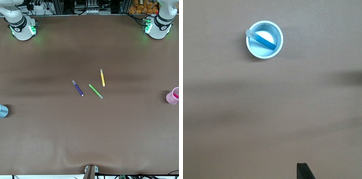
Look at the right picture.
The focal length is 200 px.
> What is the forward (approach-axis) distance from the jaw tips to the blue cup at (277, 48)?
about 13.5 inches
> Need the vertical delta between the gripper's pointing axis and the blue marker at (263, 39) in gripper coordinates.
6.4 inches up
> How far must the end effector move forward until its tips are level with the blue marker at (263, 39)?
about 15.1 inches
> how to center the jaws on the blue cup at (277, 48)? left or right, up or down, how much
3.1 inches to the right; 5.4 inches up
